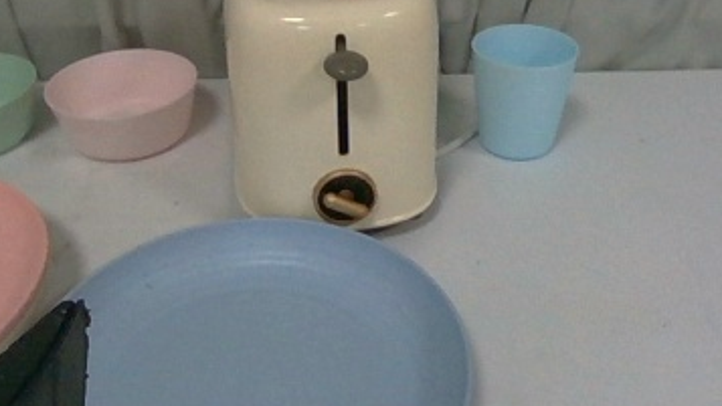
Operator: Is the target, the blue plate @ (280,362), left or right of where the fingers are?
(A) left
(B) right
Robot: (A)
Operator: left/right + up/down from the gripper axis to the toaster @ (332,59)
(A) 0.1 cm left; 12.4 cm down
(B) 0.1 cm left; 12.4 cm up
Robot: (A)
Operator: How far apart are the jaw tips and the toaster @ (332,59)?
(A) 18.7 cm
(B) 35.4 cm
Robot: (B)
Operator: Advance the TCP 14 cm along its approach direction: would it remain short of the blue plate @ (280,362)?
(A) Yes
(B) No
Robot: (A)
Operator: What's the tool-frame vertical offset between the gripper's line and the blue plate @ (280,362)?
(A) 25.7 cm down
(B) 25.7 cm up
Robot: (A)
